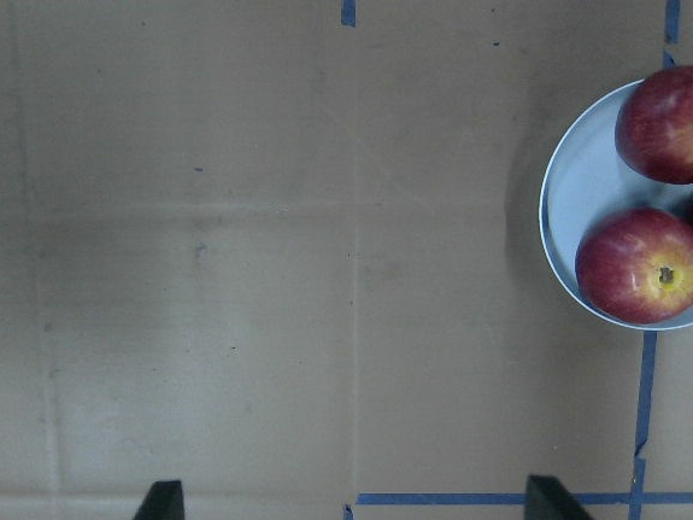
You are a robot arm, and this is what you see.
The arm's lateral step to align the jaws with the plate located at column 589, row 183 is 7.7 inches right.
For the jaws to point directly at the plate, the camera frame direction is up.
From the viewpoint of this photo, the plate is 16.4 inches away.
